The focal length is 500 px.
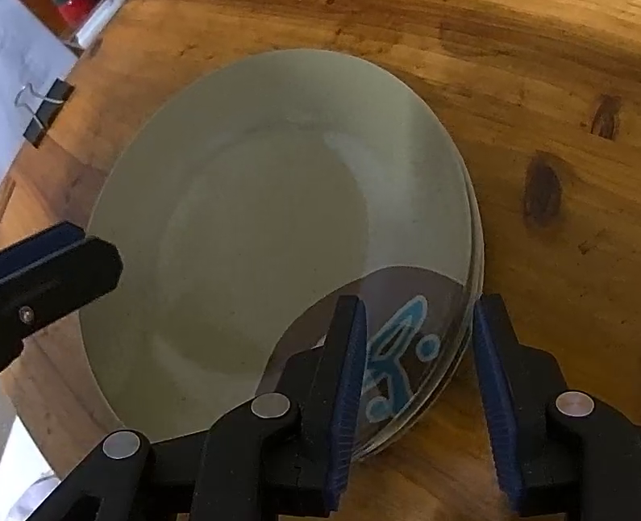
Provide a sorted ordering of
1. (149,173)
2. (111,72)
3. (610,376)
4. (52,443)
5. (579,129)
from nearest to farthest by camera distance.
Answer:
(610,376), (579,129), (149,173), (52,443), (111,72)

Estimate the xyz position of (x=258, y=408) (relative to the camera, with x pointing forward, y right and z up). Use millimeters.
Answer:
(84, -11, -26)

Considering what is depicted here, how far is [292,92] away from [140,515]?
0.471ft

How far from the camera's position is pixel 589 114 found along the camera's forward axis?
6.13 inches

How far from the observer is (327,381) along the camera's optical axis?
92 mm

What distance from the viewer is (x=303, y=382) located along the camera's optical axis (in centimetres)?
9.4

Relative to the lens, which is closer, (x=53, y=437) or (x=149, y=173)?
(x=149, y=173)

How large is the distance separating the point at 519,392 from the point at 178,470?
0.06 m

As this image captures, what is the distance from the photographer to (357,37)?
0.21 metres

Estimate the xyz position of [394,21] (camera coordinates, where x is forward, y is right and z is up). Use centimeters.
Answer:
(20.6, 3.2, 10.9)

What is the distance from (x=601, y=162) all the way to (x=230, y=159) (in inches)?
5.32

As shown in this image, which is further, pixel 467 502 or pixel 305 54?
pixel 305 54

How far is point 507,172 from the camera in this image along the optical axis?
0.536 feet

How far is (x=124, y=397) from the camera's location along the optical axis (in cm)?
16.2

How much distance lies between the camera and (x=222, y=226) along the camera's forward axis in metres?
0.18

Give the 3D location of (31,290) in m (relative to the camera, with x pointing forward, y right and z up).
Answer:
(0.133, -0.089, -0.012)

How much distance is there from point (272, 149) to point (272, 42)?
0.09m

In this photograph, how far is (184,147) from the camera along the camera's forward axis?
186 mm

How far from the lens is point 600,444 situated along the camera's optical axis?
0.06m

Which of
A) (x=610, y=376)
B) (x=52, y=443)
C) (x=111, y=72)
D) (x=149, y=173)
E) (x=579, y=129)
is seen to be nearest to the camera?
(x=610, y=376)

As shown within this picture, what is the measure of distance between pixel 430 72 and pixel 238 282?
11.3 cm

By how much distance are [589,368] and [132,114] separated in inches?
10.11

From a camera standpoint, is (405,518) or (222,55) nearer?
(405,518)
